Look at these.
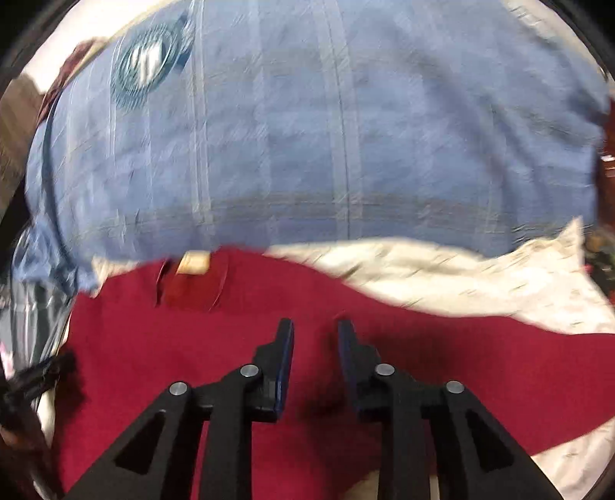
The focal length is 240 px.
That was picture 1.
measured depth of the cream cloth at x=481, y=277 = 0.201 m
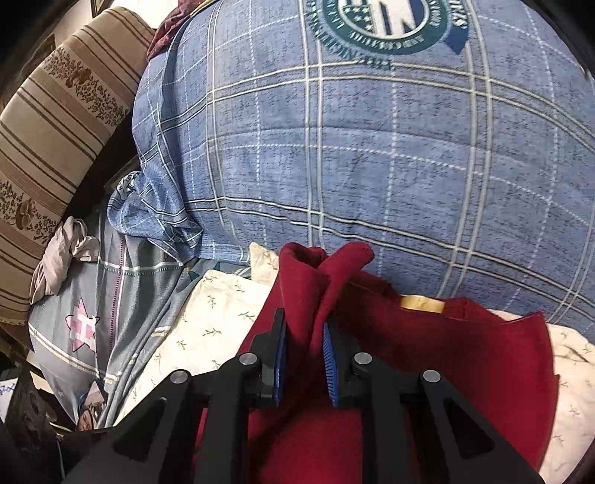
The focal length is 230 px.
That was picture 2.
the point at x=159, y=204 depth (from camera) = 0.340 m
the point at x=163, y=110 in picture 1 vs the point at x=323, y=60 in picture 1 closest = the point at x=323, y=60 in picture 1
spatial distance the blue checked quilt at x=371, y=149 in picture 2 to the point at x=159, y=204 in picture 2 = 0.350 m
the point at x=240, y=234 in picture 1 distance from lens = 0.256 m
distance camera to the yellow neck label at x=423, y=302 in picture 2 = 0.202 m
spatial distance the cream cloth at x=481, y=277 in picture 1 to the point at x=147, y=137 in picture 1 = 0.431 m
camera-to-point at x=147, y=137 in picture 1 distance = 0.228 m
